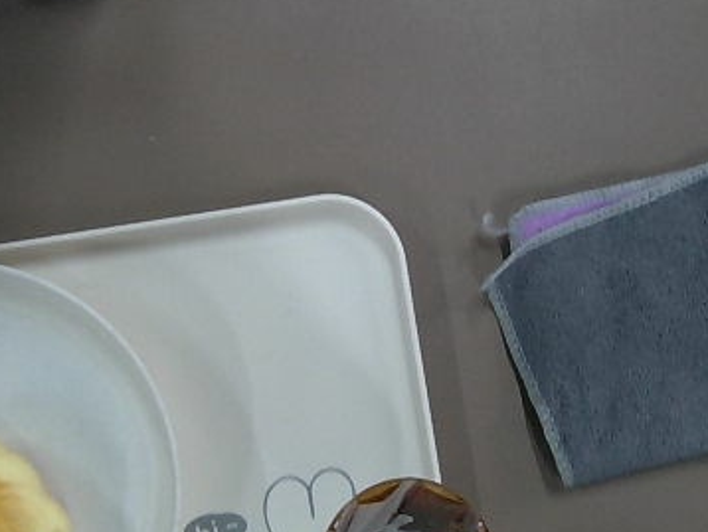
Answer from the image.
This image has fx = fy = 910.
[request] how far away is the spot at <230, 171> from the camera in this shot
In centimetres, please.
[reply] 42.5 cm.
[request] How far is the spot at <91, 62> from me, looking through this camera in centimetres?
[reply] Somewhere near 43.0 cm.
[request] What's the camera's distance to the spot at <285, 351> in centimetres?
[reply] I'd say 41.6 cm.
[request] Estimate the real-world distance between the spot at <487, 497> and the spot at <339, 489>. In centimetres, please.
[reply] Just about 6.8 cm.
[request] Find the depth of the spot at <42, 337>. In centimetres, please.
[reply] Estimated at 41.2 cm.
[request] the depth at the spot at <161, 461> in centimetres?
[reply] 40.1 cm from the camera.
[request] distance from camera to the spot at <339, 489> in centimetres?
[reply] Approximately 40.9 cm.
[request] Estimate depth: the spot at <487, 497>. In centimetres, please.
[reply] It's roughly 41.1 cm from the lens.
